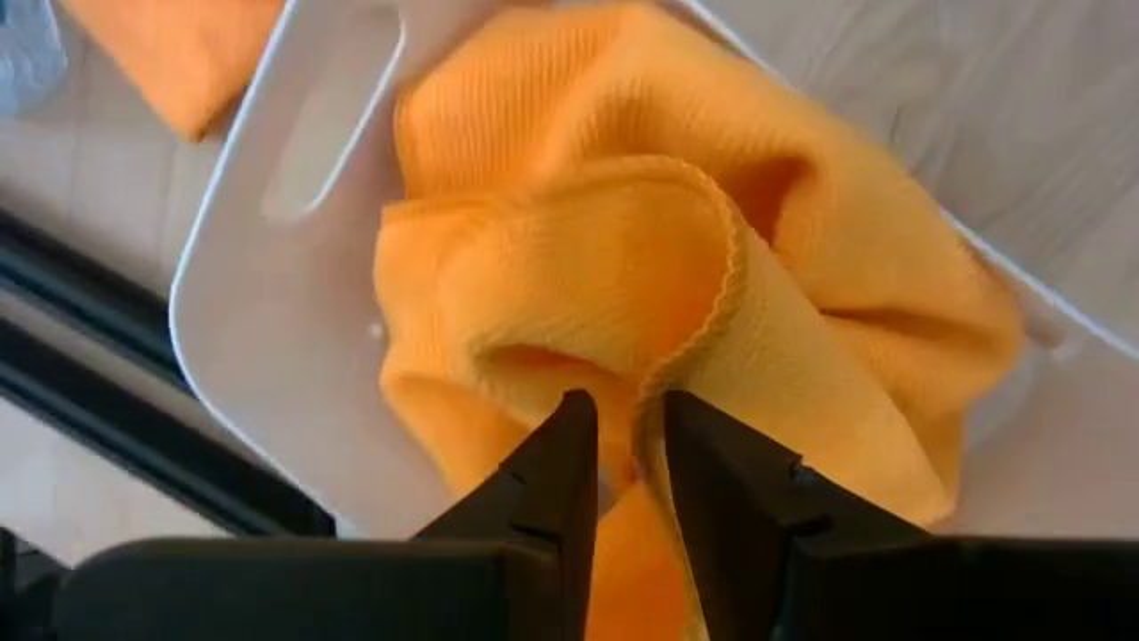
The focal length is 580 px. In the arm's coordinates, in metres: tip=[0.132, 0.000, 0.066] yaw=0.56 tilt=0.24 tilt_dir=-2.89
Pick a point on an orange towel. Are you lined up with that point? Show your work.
Orange towel: pixel (677, 267)
Spot straight below the gripper: (627, 427)
Error right in the image ≈ 0.007 m
Error up in the image ≈ 0.028 m
Image right, in the arm's axes = (cos(yaw), sin(yaw)) = (cos(0.56), sin(0.56)) = (0.847, 0.531)
Image up, in the arm's axes = (-sin(yaw), cos(yaw)) = (-0.531, 0.847)
Move = error right · image right + error up · image up = 0.007 · (0.847, 0.531) + 0.028 · (-0.531, 0.847) = (-0.009, 0.027) m
Target = tip + move = (0.132, 0.000) + (-0.009, 0.027) = (0.123, 0.027) m
Distance to move = √((-0.009)² + 0.027²) = 0.028 m
Lined up (within 0.02 m)? 0.028 ≥ 0.02, so no
